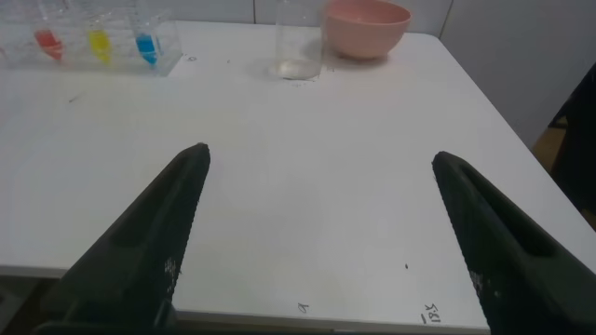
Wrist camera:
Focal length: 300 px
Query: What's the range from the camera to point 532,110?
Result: Approximately 77.1 centimetres
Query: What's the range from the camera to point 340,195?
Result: Approximately 29.5 centimetres
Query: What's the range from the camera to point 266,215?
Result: Approximately 27.5 centimetres
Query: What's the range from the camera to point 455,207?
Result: Approximately 10.3 centimetres
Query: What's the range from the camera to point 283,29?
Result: Approximately 62.4 centimetres
